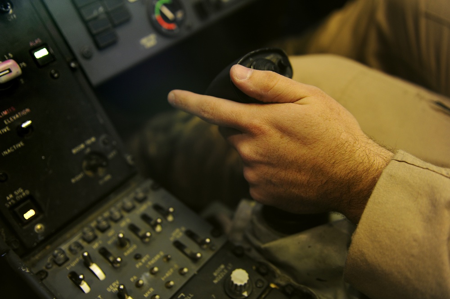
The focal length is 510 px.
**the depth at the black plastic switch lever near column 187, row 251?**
16.6 in

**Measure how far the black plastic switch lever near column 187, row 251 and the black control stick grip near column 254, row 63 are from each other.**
6.4 in

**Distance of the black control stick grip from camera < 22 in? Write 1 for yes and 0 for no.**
1

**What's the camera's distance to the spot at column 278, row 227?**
16.8 in

